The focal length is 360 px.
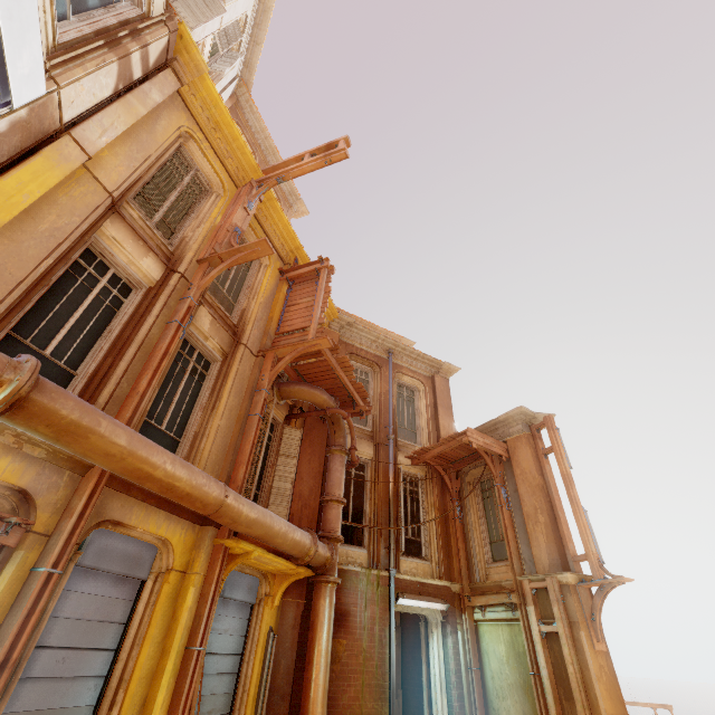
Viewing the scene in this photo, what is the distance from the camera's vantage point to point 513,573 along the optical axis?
9.44 metres

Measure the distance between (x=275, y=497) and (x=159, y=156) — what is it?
8061 mm

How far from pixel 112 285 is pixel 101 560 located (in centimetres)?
429

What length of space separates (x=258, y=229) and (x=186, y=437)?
6.29 m

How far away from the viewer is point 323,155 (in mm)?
9023

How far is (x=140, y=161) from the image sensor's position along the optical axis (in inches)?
263

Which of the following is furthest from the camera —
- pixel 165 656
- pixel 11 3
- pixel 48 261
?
pixel 165 656

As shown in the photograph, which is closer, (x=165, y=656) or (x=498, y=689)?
(x=165, y=656)

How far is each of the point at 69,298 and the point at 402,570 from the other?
34.2 feet

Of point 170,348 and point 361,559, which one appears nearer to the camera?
point 170,348

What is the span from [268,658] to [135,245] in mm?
8471

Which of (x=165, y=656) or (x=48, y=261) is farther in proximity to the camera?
(x=165, y=656)

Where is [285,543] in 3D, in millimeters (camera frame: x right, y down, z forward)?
(-1399, 3612, 6941)

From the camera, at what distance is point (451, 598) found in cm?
1038

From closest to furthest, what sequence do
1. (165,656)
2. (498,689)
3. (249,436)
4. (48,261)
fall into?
(48,261), (165,656), (249,436), (498,689)

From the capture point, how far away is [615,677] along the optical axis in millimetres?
7582

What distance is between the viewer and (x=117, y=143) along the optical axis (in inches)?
247

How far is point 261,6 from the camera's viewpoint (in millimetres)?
12789

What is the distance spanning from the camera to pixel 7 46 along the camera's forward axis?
12.2ft

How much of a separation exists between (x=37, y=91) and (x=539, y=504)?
1285cm

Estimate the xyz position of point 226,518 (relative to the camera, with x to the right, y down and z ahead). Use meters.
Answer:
(-2.07, 2.55, 5.64)

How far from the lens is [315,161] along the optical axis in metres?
9.13

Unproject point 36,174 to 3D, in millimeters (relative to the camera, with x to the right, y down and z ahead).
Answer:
(-4257, -2421, 4738)
